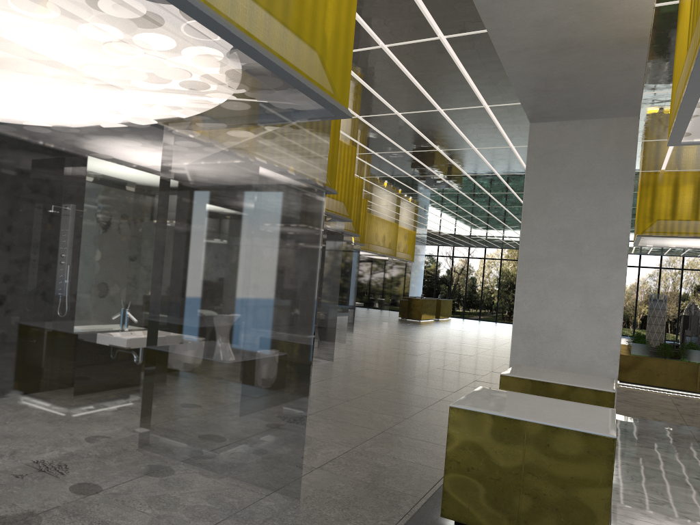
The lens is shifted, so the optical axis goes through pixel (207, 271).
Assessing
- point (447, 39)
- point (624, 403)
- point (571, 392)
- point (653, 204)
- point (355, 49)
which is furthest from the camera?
point (653, 204)

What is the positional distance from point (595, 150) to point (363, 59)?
432cm

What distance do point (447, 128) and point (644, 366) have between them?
919 cm

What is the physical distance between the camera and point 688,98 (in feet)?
17.2

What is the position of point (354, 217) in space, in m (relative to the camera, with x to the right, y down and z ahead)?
(5.12, -1.88, 20.39)

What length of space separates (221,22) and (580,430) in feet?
14.2

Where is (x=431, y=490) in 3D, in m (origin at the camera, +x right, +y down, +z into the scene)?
(2.45, 2.42, 6.43)

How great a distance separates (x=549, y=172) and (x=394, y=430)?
547 cm

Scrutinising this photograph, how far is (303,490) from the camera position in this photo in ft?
20.0

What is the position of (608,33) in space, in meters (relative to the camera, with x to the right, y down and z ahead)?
(4.67, -2.77, 6.79)

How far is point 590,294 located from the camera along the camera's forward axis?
9.94 metres

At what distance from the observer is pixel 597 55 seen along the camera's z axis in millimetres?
7435

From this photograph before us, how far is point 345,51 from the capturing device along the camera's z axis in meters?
5.69

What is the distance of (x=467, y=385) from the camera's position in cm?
1382

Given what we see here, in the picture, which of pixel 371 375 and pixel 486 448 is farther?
pixel 371 375

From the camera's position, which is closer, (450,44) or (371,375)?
(450,44)

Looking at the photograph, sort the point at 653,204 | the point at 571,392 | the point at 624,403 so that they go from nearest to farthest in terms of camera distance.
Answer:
the point at 571,392, the point at 624,403, the point at 653,204

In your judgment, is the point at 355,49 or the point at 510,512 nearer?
the point at 510,512

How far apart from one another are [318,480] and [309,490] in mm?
355

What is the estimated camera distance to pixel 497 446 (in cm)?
521

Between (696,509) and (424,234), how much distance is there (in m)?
35.4

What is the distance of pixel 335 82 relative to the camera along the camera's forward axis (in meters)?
5.56

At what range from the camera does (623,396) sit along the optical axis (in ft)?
46.5
